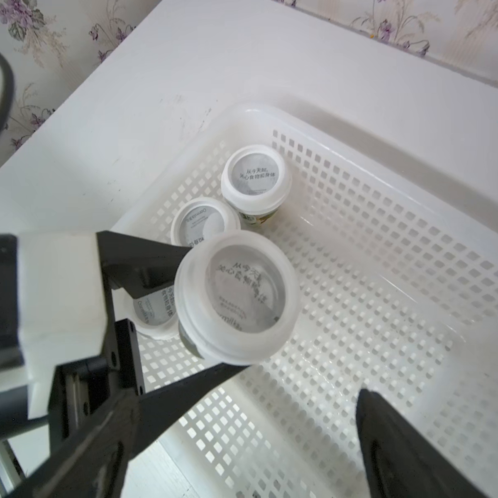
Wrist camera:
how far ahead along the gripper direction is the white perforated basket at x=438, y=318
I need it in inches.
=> The white perforated basket at x=438, y=318: 6 in.
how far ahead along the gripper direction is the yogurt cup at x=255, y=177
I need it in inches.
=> The yogurt cup at x=255, y=177: 9 in.
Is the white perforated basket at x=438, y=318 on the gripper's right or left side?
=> I'd say right.
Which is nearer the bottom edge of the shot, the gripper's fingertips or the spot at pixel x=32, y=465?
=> The spot at pixel x=32, y=465 is closer to the bottom edge than the gripper's fingertips.
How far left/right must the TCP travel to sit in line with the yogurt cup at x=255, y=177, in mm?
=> Something like 14 mm right.
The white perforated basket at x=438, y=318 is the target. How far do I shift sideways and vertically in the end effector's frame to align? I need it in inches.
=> It's 8 in right and 4 in down in the gripper's frame.
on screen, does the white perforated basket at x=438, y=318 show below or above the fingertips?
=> The white perforated basket at x=438, y=318 appears above the fingertips in the shot.
